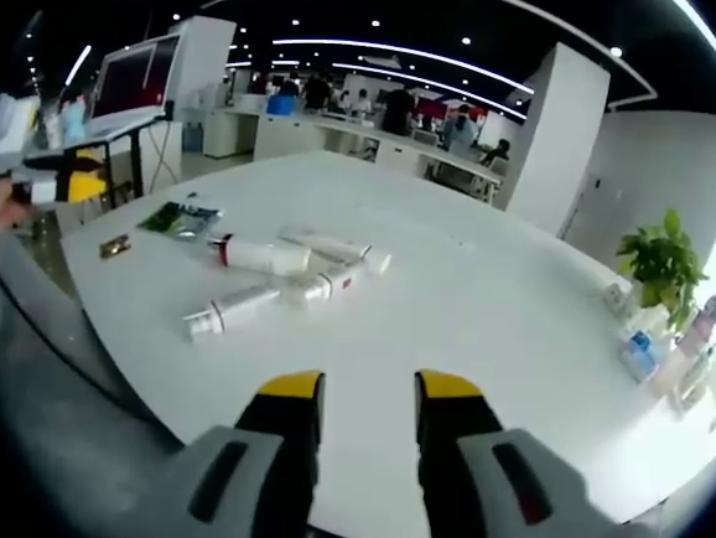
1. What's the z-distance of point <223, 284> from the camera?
31.2 centimetres
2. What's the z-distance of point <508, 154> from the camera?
341.1 centimetres
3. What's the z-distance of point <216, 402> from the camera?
18.8 centimetres
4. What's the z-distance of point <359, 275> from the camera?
37.1 centimetres
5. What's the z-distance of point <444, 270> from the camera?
46.2 centimetres
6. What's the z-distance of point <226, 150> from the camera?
322.7 centimetres
